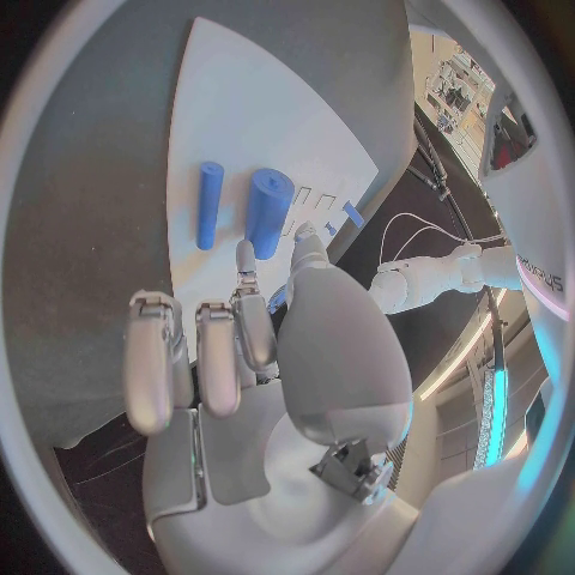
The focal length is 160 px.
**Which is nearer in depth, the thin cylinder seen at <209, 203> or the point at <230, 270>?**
Closer: the thin cylinder seen at <209, 203>

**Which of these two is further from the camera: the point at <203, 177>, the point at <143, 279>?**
The point at <143, 279>, I'd say.

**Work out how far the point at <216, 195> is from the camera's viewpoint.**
About 0.086 meters.

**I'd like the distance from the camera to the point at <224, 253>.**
0.154 meters or so.

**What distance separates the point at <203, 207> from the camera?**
0.088 meters from the camera.

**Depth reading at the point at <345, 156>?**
0.172 meters.

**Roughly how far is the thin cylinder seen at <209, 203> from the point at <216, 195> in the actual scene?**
They're about 0.006 meters apart.

